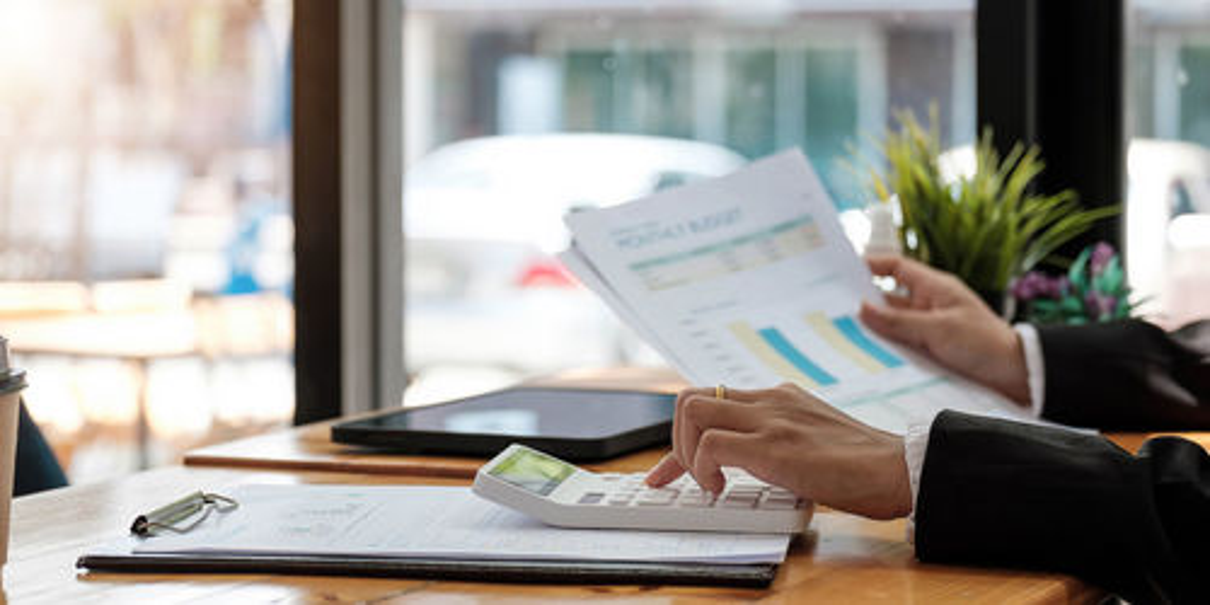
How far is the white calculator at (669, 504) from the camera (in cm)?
125.2
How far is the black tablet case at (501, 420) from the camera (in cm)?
154.2
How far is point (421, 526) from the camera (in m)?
1.226
